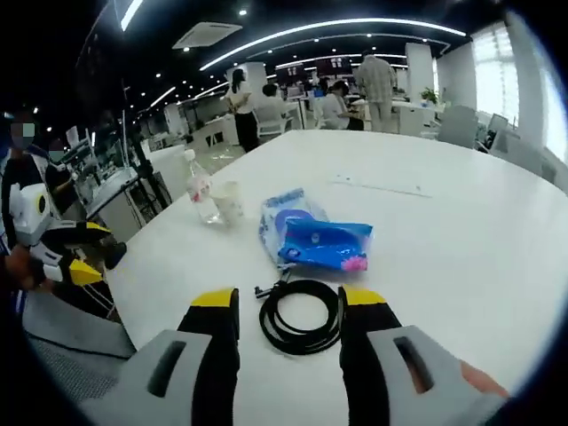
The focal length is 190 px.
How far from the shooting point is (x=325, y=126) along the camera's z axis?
7.753 feet

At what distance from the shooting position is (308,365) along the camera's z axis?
0.159 metres

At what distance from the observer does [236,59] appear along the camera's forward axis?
4017mm

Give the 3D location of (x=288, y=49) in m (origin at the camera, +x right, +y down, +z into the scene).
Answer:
(0.050, -4.739, 4.022)

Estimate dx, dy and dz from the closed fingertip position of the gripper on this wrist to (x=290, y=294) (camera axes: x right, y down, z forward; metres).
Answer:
(-0.006, 0.064, 0.119)

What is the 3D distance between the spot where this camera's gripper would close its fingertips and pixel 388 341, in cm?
8.2

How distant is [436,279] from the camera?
0.202 m

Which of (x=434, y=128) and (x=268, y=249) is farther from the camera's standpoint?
(x=434, y=128)

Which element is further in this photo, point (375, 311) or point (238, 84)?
point (238, 84)

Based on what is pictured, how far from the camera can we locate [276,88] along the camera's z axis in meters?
2.590

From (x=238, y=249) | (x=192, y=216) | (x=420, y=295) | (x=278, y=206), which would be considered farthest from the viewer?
(x=192, y=216)

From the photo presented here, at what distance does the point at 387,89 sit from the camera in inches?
73.28

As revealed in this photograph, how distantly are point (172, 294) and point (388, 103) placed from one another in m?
2.879

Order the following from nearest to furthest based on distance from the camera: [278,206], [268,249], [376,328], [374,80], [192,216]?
[376,328] < [268,249] < [278,206] < [192,216] < [374,80]

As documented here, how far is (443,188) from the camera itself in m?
0.375

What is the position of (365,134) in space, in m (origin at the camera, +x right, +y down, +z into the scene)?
(0.399, -0.387, 0.848)

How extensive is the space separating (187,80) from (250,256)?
20.586 feet

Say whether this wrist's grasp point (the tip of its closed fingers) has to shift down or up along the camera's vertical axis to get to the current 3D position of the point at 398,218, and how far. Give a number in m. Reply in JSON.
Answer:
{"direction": "up", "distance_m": 0.038}

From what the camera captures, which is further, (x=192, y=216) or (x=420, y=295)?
(x=192, y=216)

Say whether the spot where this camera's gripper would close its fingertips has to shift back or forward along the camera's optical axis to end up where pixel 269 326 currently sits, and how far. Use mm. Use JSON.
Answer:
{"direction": "forward", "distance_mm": 80}

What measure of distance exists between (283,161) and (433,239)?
0.541 m

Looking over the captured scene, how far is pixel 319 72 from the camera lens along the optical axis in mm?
2513

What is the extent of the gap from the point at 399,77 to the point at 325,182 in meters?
5.527

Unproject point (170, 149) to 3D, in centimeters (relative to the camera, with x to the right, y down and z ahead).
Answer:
(-126.3, -65.7, 168.1)

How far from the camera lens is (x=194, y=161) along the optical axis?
36.4 centimetres

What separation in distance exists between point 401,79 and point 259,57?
13.628 feet

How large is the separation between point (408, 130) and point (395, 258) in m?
2.931
